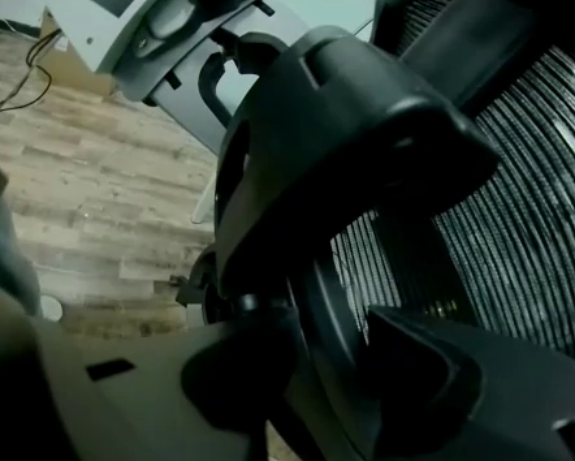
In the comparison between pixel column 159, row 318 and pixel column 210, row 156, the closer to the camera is pixel column 159, row 318.
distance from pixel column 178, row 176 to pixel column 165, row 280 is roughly 66.1 centimeters
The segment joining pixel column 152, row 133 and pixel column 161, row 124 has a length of 13.0 centimeters.
